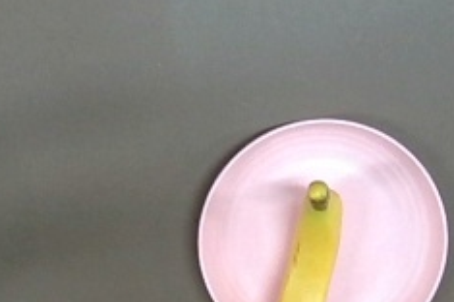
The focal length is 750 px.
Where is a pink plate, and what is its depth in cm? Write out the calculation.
Pixel: (395, 227)
Edge pixels: (199, 241), (447, 241)
Size in pixels = 447 - 199 = 248 px
Actual size ≈ 19.7 cm
Depth = focal length × actual size / size in pixels = 750 × 19.7 / 248 = 59.6 cm
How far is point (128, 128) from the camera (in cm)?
60.9
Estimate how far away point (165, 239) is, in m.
0.616
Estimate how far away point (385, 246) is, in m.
0.607
